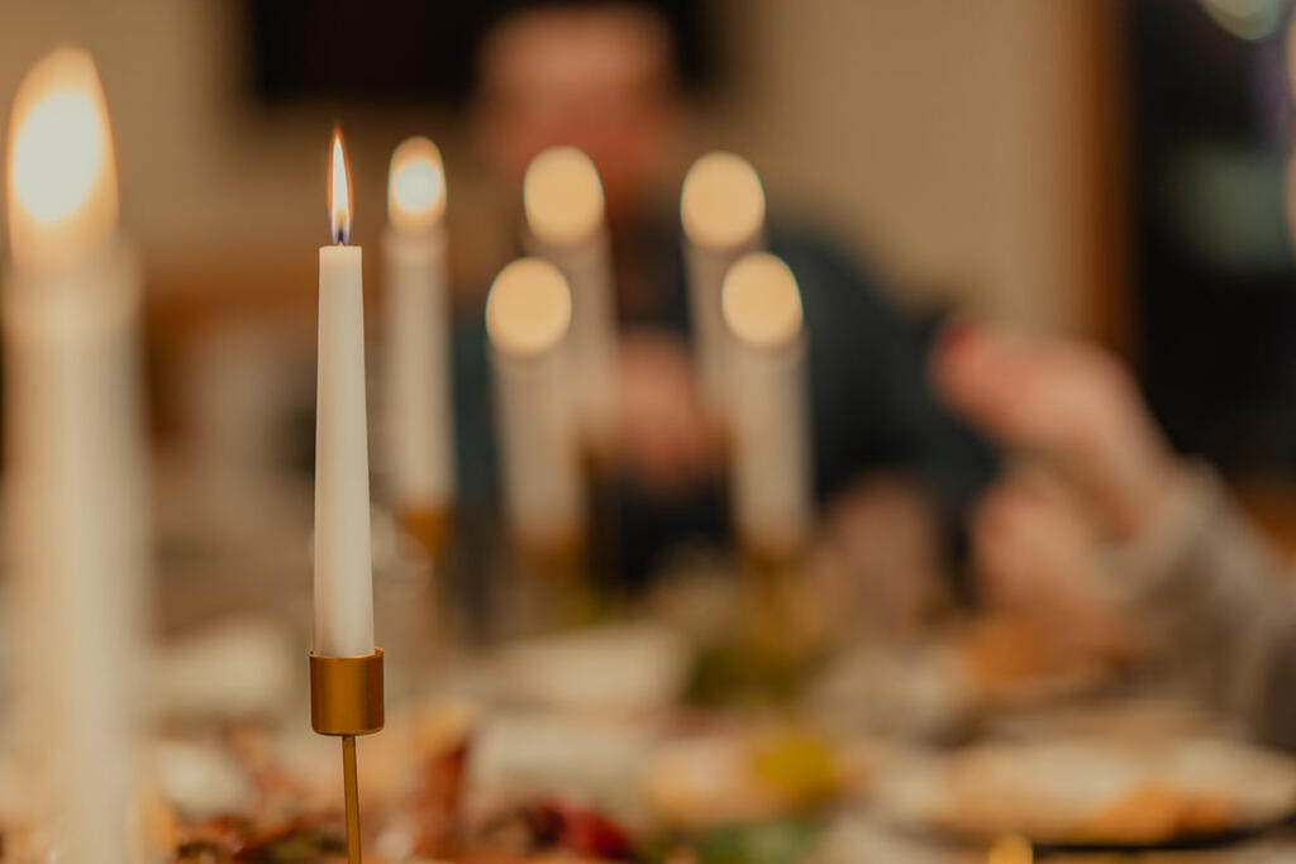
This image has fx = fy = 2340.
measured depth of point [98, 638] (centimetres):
75.0
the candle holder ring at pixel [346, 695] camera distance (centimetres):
87.0
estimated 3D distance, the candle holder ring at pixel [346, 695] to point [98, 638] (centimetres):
14.0
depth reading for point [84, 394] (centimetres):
76.8
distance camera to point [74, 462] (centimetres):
75.2
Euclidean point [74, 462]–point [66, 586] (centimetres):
4.0
